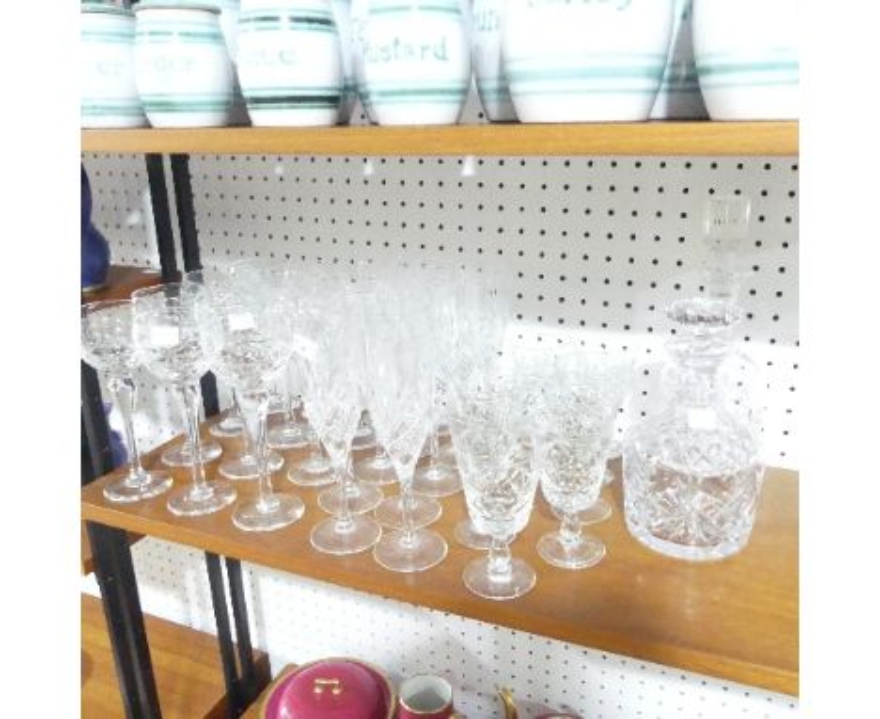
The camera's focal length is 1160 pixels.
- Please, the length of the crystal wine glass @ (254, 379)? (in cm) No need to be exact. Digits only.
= 20
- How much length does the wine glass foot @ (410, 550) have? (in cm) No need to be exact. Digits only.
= 6
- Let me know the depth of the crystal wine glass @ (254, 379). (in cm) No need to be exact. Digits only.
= 93
